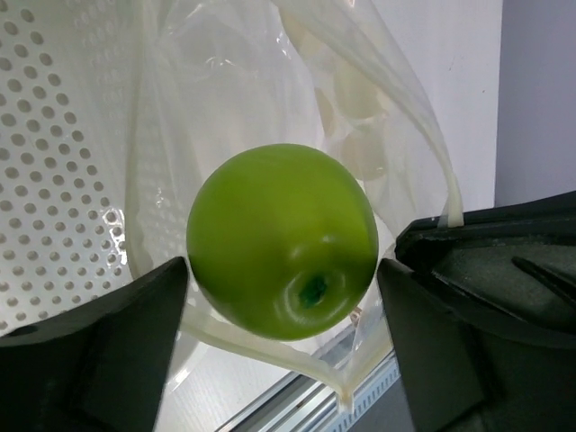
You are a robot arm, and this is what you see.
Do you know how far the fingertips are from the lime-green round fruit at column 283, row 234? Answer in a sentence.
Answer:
The gap from the gripper tips to the lime-green round fruit at column 283, row 234 is around 1.5 in.
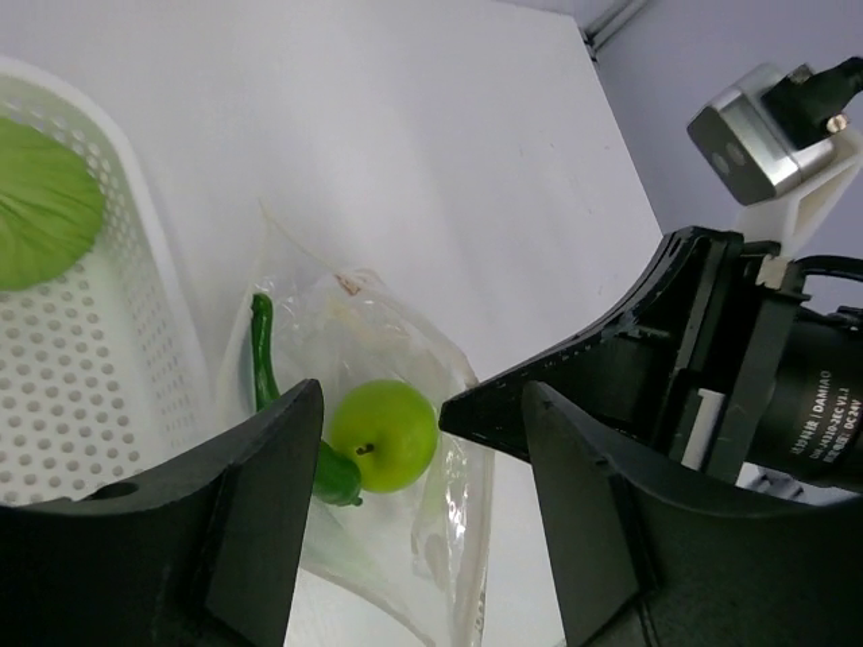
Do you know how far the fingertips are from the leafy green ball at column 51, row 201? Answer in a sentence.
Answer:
The gap from the gripper tips to the leafy green ball at column 51, row 201 is around 10.3 in.
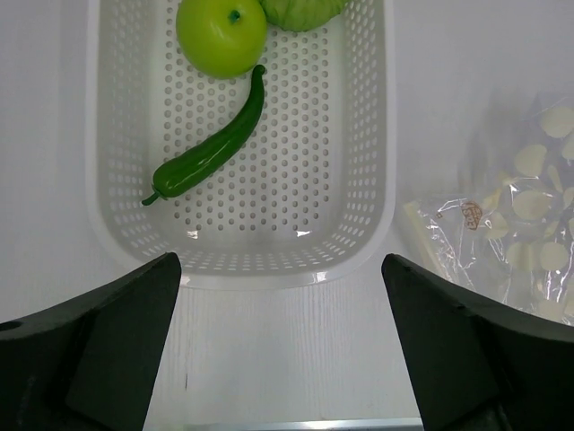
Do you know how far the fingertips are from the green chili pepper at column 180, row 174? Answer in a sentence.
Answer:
The gap from the gripper tips to the green chili pepper at column 180, row 174 is around 7.9 in.
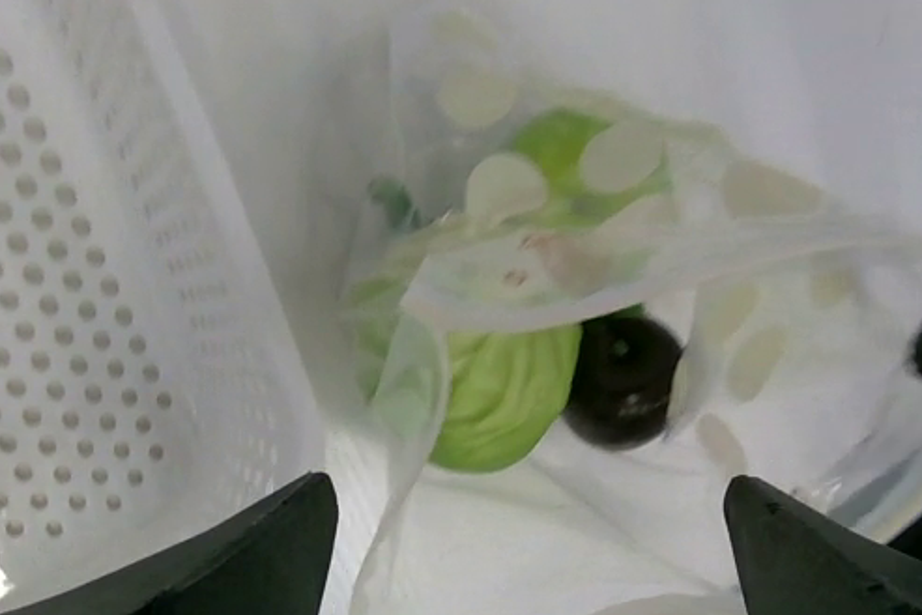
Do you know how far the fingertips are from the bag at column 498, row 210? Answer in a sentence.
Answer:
The gap from the gripper tips to the bag at column 498, row 210 is around 5.6 in.
